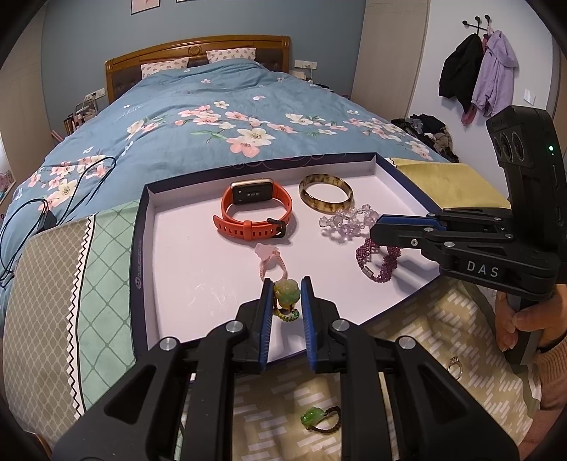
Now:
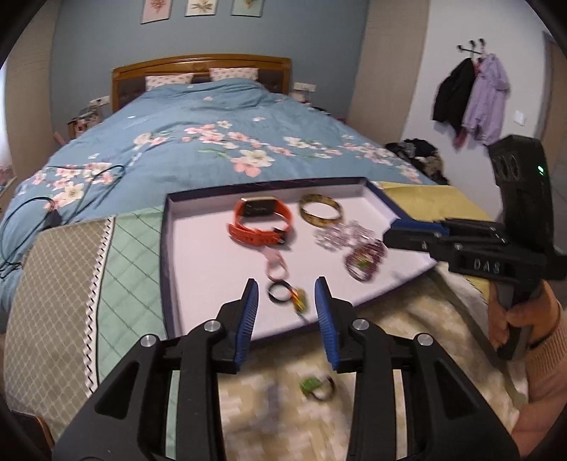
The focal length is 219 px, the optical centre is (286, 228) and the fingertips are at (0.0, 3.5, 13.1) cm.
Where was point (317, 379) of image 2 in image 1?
[321, 409]
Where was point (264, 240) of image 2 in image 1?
[257, 234]
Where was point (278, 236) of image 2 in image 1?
[273, 227]
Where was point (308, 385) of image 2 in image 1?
[310, 417]
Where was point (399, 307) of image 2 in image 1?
[420, 312]
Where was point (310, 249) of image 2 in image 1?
[314, 241]
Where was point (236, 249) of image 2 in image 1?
[225, 245]
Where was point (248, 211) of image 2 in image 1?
[239, 197]
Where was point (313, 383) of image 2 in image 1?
[316, 414]
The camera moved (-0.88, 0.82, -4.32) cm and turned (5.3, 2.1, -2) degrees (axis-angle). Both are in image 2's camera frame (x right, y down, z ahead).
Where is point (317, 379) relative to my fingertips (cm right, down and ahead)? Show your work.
In image 1: (321, 409)
Lens distortion: too large to triangulate
Estimated depth ≈ 12.6 cm
Right of the camera ≈ 2.3 cm
Down from the camera ≈ 10.6 cm
Offset = (right, down, depth) - fingertips = (2.3, 10.6, 12.6) - (0.0, 3.5, 13.1) = (2.3, 7.1, -0.5) cm
Would the fingertips close on that exact spot? no
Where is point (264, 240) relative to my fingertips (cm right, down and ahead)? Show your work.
In image 1: (257, 234)
Lens distortion: small
Without the rotation = (257, 234) rotated by (-5.3, -2.1, 2) degrees = (248, 253)
Parallax in x = 248 - 264 = -16 px
Pixels from centre = 248 - 286 = -38 px
Depth = (focal length * move right - pixels from centre * move ahead) / parallax = (219 * (-0.88) - (-38) * (-4.32)) / (-16) = (-192.72 - 164.16) / (-16) = -356.88 / (-16) = 22.3 cm
Right of the camera = (x - centre x) * depth / focal length = (264 - 286) * 22.3 / 219 = -2.2 cm
Down from the camera = (y - centre y) * depth / focal length = (240 - 228) * 22.3 / 219 = 1.2 cm
Offset = (right, down, depth) - fingertips = (-2.2, 1.2, 22.3) - (0.0, 3.5, 13.1) = (-2.2, -2.3, 9.2) cm
Would the fingertips close on that exact spot? no
